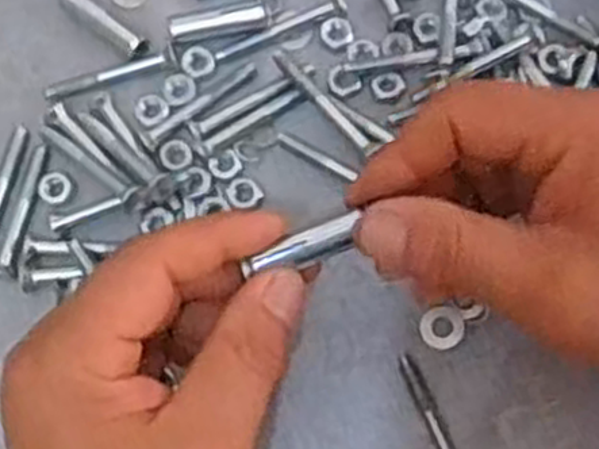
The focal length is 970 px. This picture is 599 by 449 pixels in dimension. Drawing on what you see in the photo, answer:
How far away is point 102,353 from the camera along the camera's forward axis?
0.271 meters

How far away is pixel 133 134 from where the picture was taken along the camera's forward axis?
0.390 m

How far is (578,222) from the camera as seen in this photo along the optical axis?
0.281m

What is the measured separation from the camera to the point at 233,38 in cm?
40.0

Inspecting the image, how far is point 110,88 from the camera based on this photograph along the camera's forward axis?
396 millimetres

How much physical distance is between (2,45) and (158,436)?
0.208 meters

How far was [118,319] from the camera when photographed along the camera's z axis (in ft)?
0.902

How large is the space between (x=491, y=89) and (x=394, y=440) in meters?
0.142

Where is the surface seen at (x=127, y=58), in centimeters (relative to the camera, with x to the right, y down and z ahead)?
(-6.9, -6.6, 39.9)

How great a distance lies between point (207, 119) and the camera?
0.391m

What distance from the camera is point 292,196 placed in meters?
0.386

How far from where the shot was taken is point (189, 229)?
0.947 feet

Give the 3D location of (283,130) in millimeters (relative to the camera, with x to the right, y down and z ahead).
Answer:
(-6, -37, 394)

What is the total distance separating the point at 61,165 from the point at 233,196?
7.0 centimetres

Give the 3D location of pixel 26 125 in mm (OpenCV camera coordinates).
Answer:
(-109, -39, 398)
